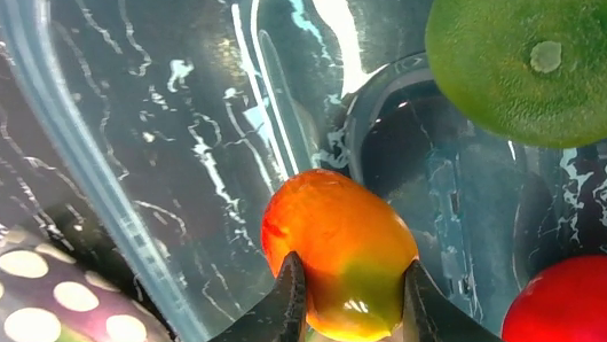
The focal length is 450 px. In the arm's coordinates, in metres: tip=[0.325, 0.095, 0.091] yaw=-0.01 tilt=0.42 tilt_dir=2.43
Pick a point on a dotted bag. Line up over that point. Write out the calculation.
Dotted bag: at (42, 312)
Spot straight below the gripper: (362, 266)
Gap right in the picture ≈ -0.226 m
Gap up in the picture ≈ -0.116 m
Picture right, in the arm's axes = (cos(yaw), sin(yaw)) = (cos(-0.01), sin(-0.01)) = (1.000, -0.010)
Picture up, in the arm's axes = (-sin(yaw), cos(yaw)) = (0.010, 1.000)
Move = gap right · picture right + gap up · picture up = -0.226 · (1.000, -0.010) + (-0.116) · (0.010, 1.000) = (-0.227, -0.114) m
Target = tip + move = (0.325, 0.095) + (-0.227, -0.114) = (0.098, -0.019) m
Distance to move = √((-0.227)² + (-0.114)²) = 0.254 m
Lined up before the move (within 0.02 m)? 0.254 ≥ 0.02, so no
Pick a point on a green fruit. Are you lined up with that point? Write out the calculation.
Green fruit: at (564, 31)
Spot straight below the gripper: (362, 266)
Gap right in the picture ≈ 0.047 m
Gap up in the picture ≈ 0.073 m
Picture right, in the arm's axes = (cos(yaw), sin(yaw)) = (cos(-0.01), sin(-0.01)) = (1.000, -0.010)
Picture up, in the arm's axes = (-sin(yaw), cos(yaw)) = (0.010, 1.000)
Move = gap right · picture right + gap up · picture up = 0.047 · (1.000, -0.010) + 0.073 · (0.010, 1.000) = (0.048, 0.073) m
Target = tip + move = (0.325, 0.095) + (0.048, 0.073) = (0.373, 0.168) m
Distance to move = √(0.048² + 0.073²) = 0.087 m
Lined up (within 0.02 m)? 0.087 ≥ 0.02, so no
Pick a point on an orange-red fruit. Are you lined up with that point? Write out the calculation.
Orange-red fruit: at (338, 243)
Spot straight below the gripper: (362, 266)
Gap right in the picture ≈ -0.004 m
Gap up in the picture ≈ 0.015 m
Picture right, in the arm's axes = (cos(yaw), sin(yaw)) = (cos(-0.01), sin(-0.01)) = (1.000, -0.010)
Picture up, in the arm's axes = (-sin(yaw), cos(yaw)) = (0.010, 1.000)
Move = gap right · picture right + gap up · picture up = -0.004 · (1.000, -0.010) + 0.015 · (0.010, 1.000) = (-0.004, 0.015) m
Target = tip + move = (0.325, 0.095) + (-0.004, 0.015) = (0.321, 0.110) m
Distance to move = √((-0.004)² + 0.015²) = 0.016 m
Lined up (within 0.02 m)? 0.016 < 0.02, so yes
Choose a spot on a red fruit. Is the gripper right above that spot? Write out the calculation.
Red fruit: at (604, 312)
Spot straight below the gripper: (362, 266)
Gap right in the picture ≈ 0.084 m
Gap up in the picture ≈ -0.026 m
Picture right, in the arm's axes = (cos(yaw), sin(yaw)) = (cos(-0.01), sin(-0.01)) = (1.000, -0.010)
Picture up, in the arm's axes = (-sin(yaw), cos(yaw)) = (0.010, 1.000)
Move = gap right · picture right + gap up · picture up = 0.084 · (1.000, -0.010) + (-0.026) · (0.010, 1.000) = (0.084, -0.027) m
Target = tip + move = (0.325, 0.095) + (0.084, -0.027) = (0.409, 0.068) m
Distance to move = √(0.084² + (-0.027)²) = 0.088 m
Lined up (within 0.02 m)? 0.088 ≥ 0.02, so no
